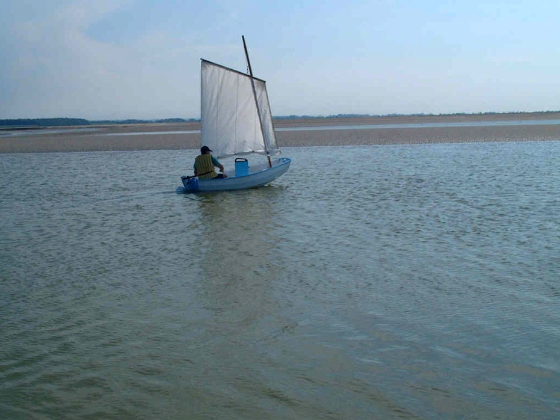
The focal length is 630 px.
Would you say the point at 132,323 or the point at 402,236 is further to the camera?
the point at 402,236

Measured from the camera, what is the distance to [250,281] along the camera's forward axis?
8928mm

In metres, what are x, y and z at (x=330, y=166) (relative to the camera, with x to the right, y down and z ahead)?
(2.04, -1.76, 25.43)

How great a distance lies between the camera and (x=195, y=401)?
522 cm

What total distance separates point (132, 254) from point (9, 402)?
18.2 ft

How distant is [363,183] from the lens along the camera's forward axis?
1950 centimetres

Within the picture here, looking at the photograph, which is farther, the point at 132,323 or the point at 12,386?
the point at 132,323

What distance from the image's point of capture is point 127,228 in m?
13.3

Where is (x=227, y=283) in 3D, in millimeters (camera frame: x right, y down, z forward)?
(-745, 1037, 8864)

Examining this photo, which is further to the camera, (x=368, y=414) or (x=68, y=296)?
(x=68, y=296)

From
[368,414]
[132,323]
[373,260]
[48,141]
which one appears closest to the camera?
[368,414]

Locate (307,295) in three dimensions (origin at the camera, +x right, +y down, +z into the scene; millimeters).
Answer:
(345, 1093, 8033)

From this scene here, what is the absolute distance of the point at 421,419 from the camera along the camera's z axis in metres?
4.79

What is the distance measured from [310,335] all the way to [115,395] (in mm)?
2126

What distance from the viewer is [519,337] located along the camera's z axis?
635 centimetres

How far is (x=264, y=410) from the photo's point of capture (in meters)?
5.06

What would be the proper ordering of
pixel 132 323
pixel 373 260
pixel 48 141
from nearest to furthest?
pixel 132 323 → pixel 373 260 → pixel 48 141

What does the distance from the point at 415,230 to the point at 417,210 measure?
2401mm

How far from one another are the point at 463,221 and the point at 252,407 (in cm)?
868

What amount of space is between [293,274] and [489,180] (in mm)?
12059

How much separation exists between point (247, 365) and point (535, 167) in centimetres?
1917

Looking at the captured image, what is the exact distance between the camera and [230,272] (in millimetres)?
9544

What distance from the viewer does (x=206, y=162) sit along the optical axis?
19.3 m
